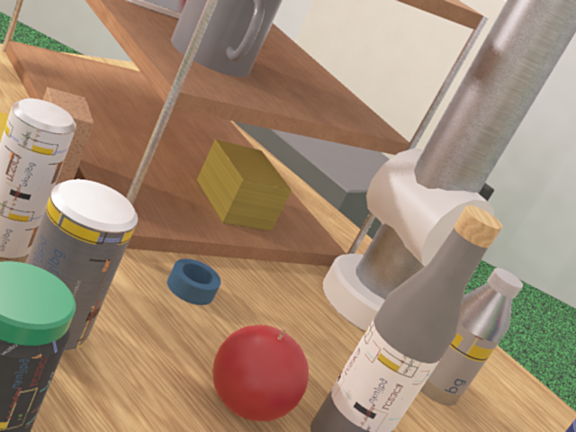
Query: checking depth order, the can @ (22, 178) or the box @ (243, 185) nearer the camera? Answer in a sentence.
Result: The nearer to the camera, of the can @ (22, 178) and the box @ (243, 185), is the can.
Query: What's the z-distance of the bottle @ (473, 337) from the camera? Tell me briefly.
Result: In camera coordinates, the bottle @ (473, 337) has a depth of 77.8cm.
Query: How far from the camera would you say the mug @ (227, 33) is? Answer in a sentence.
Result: Seen from the camera, the mug @ (227, 33) lies at a depth of 80.8cm.
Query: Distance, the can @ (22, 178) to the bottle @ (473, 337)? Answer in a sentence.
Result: The vector from the can @ (22, 178) to the bottle @ (473, 337) has a length of 43.6cm.
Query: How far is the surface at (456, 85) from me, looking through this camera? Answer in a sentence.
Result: Looking through the camera, the surface at (456, 85) is about 278.1cm away.
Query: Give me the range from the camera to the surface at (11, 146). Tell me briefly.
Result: The depth of the surface at (11, 146) is 64.7cm.
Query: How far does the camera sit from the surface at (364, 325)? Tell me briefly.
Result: The surface at (364, 325) appears at a camera distance of 85.9cm.
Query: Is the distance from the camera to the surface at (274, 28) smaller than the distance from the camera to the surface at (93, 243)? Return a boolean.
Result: False
